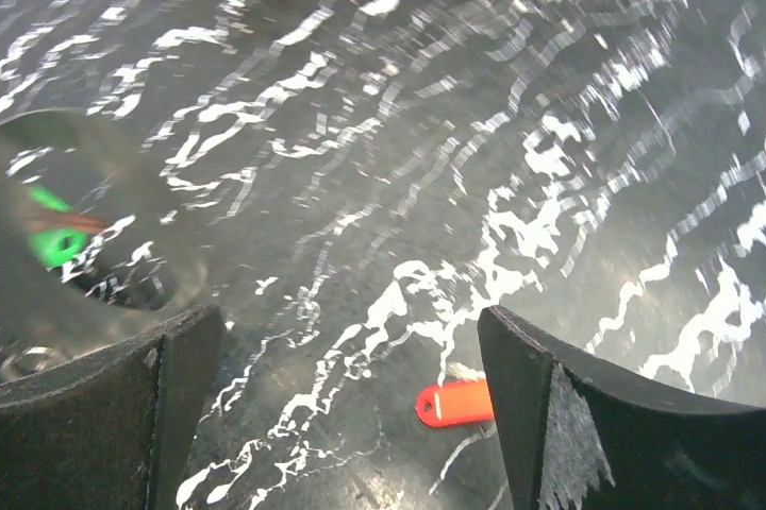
Input: Tell me the sideways offset of the red key tag at <451, 404> relative to the end effector. Give it in centimeters. Roughly is fine. Number only. Count right as positive.
Output: 5
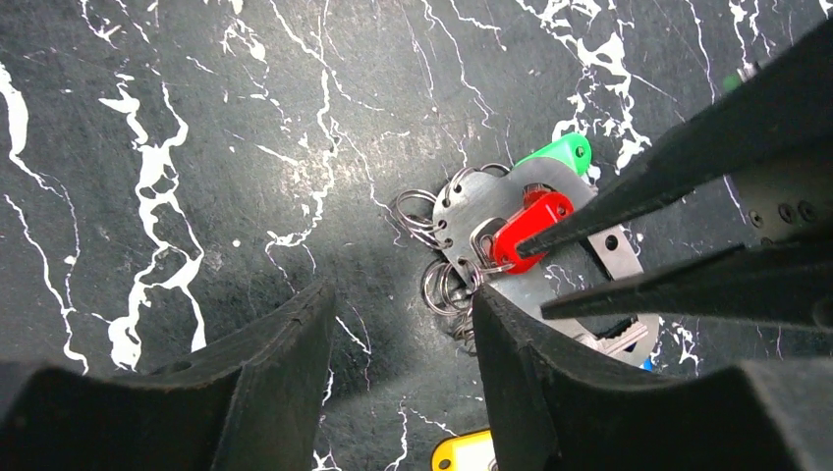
Input: Tell me the sideways offset of the red key tag at <550, 208> relative to the end effector. Give it in centimeters. Roughly is fine. Number only. Positive means right.
Output: 7
